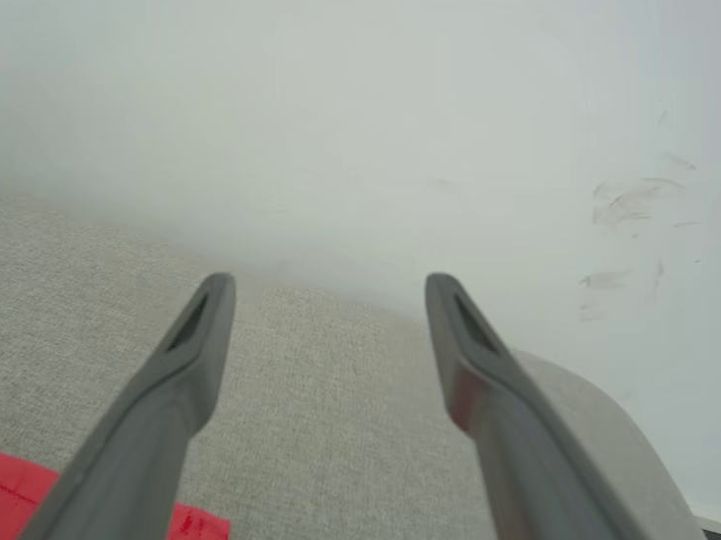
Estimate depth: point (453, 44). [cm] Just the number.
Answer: 45.1
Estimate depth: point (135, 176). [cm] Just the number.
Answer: 53.8
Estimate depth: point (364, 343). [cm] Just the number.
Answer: 35.0
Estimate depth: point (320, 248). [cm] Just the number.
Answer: 56.5
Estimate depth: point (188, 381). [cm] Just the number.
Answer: 8.0
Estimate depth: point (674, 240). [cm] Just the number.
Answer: 52.9
